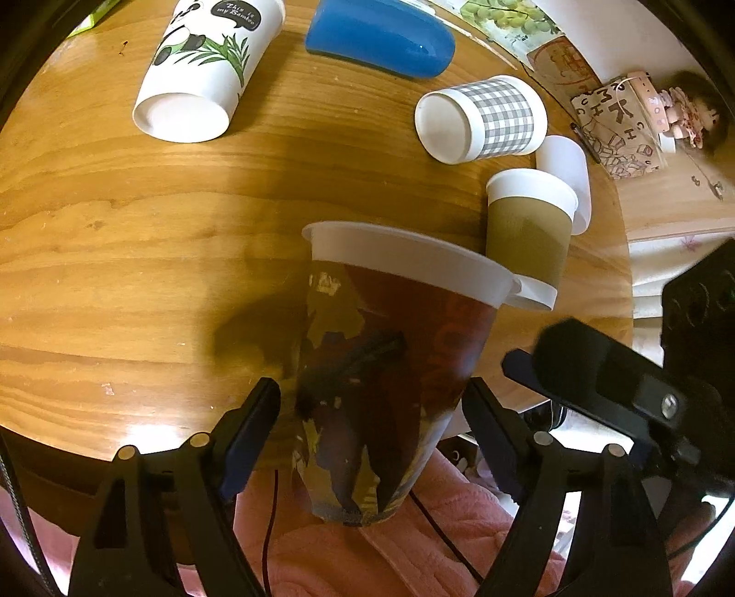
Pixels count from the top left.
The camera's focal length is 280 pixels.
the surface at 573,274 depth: 26.7 centimetres
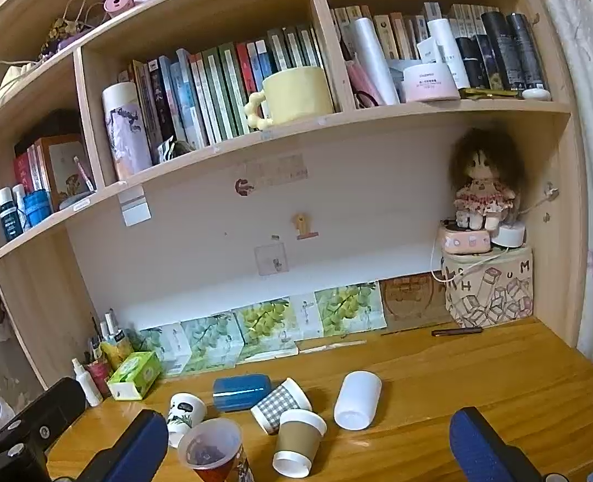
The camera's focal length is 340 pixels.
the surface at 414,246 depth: 77.8 centimetres
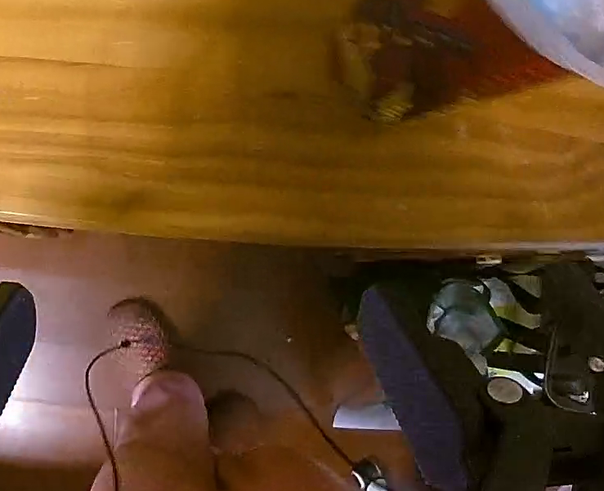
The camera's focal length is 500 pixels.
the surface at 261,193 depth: 19.2 centimetres
